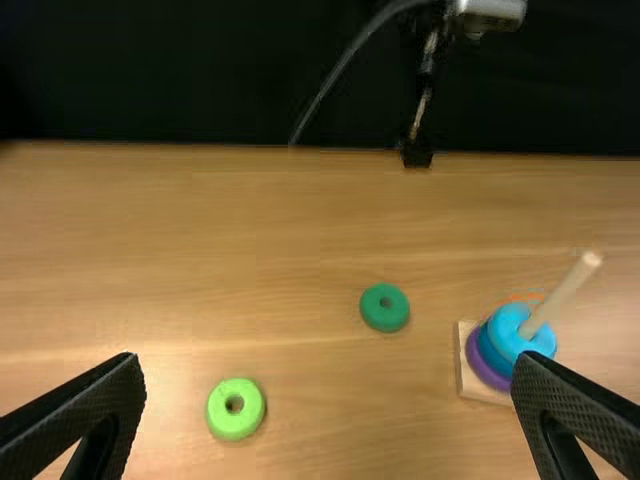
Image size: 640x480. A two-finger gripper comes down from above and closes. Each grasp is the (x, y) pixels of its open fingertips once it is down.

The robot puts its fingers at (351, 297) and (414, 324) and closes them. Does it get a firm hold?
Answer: Yes

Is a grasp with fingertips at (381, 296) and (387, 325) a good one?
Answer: No

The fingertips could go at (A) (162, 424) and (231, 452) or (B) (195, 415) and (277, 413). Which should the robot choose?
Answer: B

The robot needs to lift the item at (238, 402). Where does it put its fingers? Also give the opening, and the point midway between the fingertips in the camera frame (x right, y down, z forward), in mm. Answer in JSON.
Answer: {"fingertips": [[194, 421], [276, 403]], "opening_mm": 73, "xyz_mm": [-79, 160, 356]}

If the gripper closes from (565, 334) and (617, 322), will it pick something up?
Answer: No

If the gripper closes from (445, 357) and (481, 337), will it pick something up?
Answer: No

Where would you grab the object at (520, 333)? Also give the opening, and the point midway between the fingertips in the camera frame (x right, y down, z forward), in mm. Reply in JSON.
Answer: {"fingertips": [[549, 268], [590, 297]], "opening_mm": 35, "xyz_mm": [196, 36, 308]}

